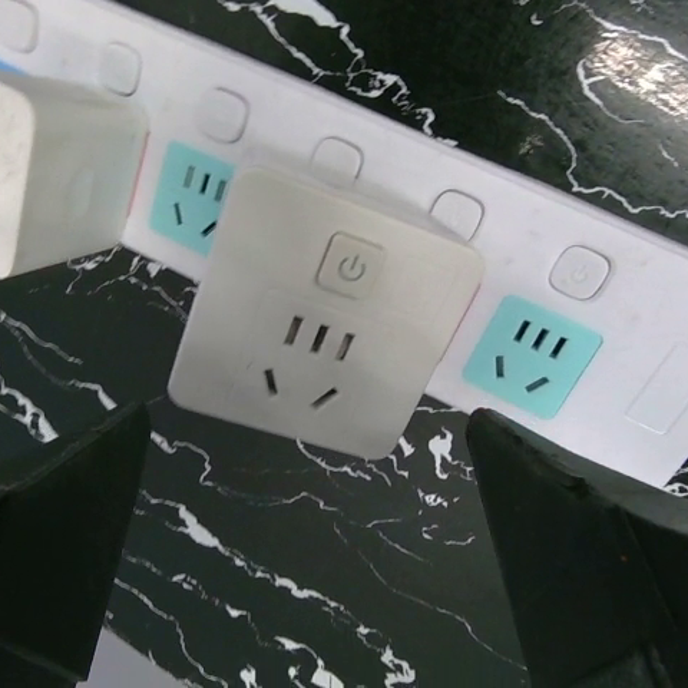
Query: Identify whether the white power strip is left or right of the gripper in the image.
[a] left
[b] right
Result: b
Query: Q: how far are the fingertips from the white plug block located at <35, 156>?
[a] 3.2 centimetres
[b] 4.8 centimetres
[c] 7.1 centimetres
[d] 10.4 centimetres
Result: d
Query: In the direction the gripper is pointing, how far off is the white power strip?
[a] 2.0 centimetres
[b] 1.2 centimetres
[c] 3.3 centimetres
[d] 5.5 centimetres
Result: c
